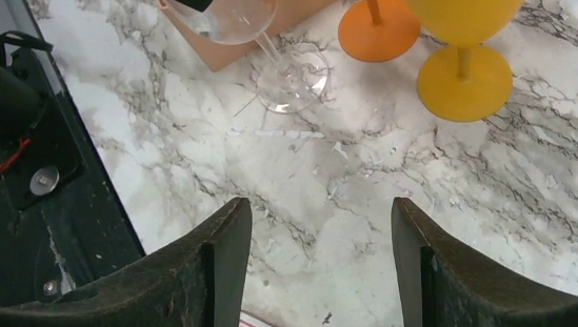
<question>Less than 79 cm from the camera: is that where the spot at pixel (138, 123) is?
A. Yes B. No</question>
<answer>A</answer>
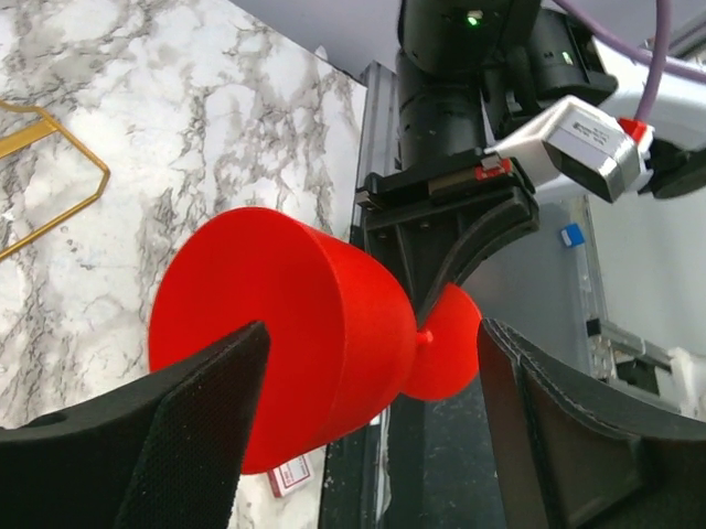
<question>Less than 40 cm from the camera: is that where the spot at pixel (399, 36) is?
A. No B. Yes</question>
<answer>B</answer>
